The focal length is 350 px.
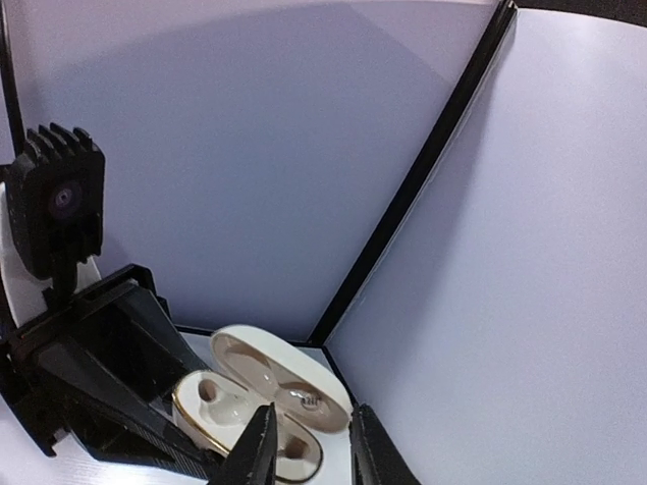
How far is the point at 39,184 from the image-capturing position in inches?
3.48

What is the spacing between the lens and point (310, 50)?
0.522 metres

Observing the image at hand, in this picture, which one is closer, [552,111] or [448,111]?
[552,111]

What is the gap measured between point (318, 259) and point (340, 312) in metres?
0.169

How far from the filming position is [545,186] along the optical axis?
50.0cm

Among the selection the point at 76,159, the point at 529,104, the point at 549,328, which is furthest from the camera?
the point at 529,104

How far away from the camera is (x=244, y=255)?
0.676 metres

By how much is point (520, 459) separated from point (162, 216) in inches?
28.28

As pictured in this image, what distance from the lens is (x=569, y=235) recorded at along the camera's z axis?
0.449 meters

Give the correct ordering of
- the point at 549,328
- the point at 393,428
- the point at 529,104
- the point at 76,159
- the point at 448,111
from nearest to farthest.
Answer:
the point at 76,159 < the point at 549,328 < the point at 529,104 < the point at 393,428 < the point at 448,111

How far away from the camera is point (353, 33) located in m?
0.533

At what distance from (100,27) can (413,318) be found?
2.473 ft

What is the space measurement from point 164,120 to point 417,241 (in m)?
0.539

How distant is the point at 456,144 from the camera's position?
0.683 m

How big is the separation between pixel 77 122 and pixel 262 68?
1.014 ft

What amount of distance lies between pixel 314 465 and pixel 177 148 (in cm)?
53.4

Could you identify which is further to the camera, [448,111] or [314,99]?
[448,111]

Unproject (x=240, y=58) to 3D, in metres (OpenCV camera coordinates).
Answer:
(-0.128, -0.290, 0.487)

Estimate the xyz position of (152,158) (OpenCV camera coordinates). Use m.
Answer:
(-0.278, -0.137, 0.510)

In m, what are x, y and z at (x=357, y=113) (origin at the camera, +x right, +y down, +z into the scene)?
(0.063, -0.240, 0.619)

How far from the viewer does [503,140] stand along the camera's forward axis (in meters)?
0.587

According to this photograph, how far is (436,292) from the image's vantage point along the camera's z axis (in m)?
0.643

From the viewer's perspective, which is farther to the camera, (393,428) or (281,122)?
(393,428)
